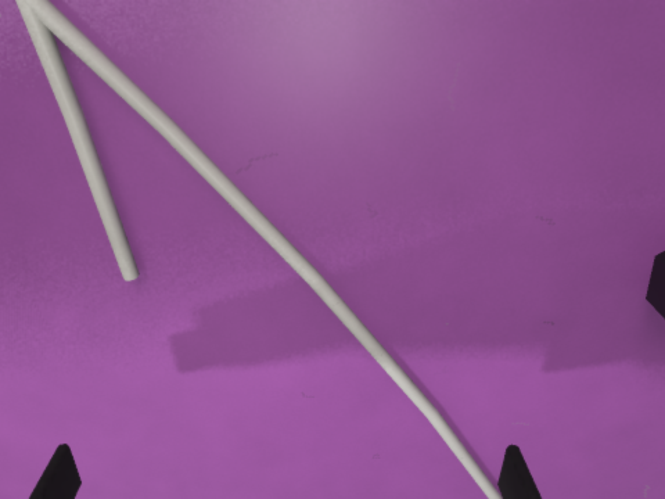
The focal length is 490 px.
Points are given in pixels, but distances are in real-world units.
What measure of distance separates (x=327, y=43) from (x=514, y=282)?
83 mm

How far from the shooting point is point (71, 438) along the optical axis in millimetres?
175

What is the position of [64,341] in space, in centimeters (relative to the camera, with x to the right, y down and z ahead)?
(-8.5, 2.9, 15.0)

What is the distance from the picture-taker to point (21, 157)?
0.118m

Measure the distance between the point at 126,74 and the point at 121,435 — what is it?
0.130m

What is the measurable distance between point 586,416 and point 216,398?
0.127 metres

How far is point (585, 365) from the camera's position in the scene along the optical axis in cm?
16.2

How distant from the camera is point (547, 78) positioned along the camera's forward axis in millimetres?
114

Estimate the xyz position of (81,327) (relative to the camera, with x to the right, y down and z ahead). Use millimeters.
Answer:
(-78, 24, 148)

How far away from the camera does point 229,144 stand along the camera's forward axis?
0.389 ft

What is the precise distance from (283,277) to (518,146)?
7.0 cm

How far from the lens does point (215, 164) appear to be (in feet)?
0.391

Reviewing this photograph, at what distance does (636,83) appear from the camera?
11.5 centimetres

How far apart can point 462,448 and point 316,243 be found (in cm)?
9.7

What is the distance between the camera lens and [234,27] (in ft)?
0.344

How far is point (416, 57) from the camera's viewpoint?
0.361ft

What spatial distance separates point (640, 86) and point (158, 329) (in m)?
0.141

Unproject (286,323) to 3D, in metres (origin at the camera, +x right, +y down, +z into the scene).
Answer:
(-0.014, 0.023, 0.149)
